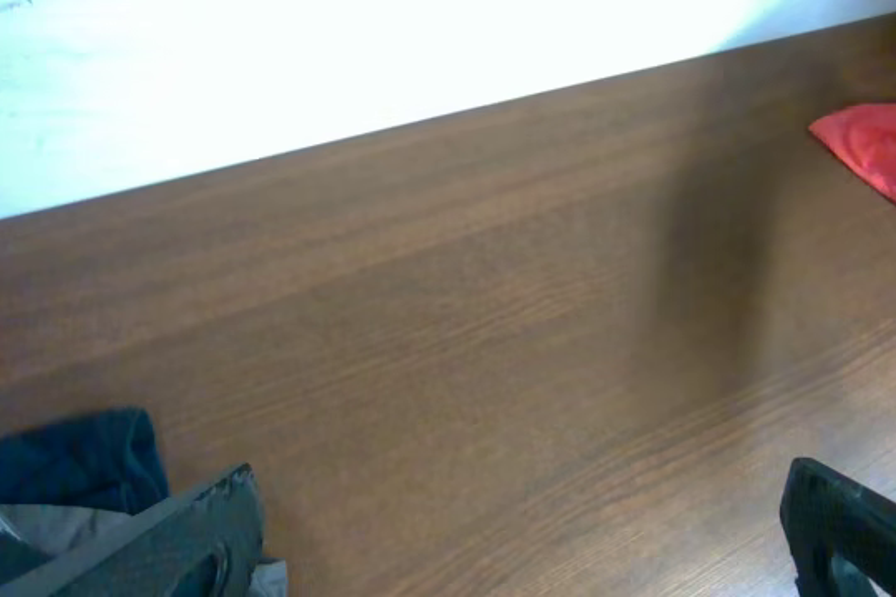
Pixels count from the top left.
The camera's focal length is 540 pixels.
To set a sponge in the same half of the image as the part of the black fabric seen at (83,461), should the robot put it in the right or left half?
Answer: left
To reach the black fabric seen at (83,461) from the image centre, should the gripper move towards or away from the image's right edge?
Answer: away from
